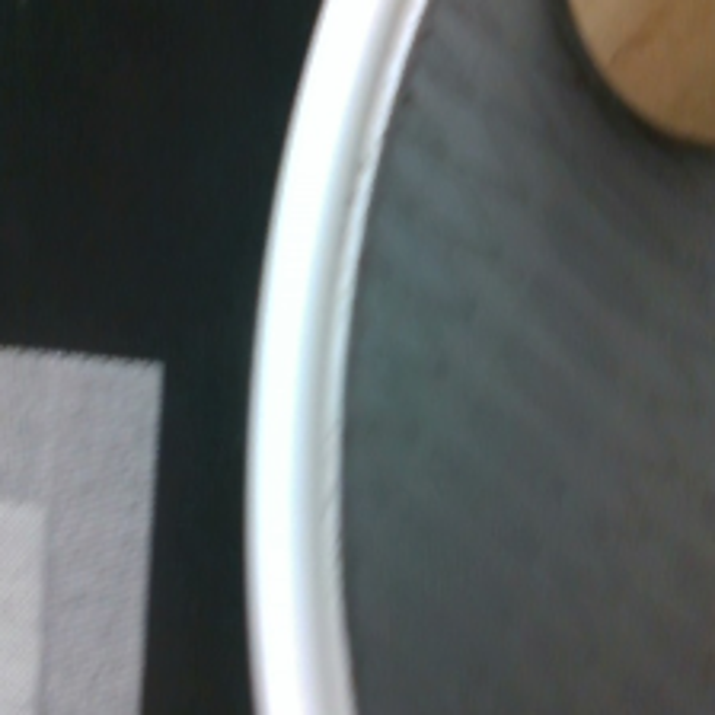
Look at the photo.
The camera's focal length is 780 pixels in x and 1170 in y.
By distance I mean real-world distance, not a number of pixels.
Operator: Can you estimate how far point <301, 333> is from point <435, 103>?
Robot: 4.2 centimetres
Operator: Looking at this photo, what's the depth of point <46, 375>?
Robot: 32.9 centimetres
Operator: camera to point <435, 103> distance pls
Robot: 15.7 centimetres
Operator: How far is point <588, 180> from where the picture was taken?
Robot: 15.8 centimetres
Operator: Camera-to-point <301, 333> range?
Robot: 14.5 centimetres
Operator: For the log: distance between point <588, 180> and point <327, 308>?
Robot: 5.6 centimetres
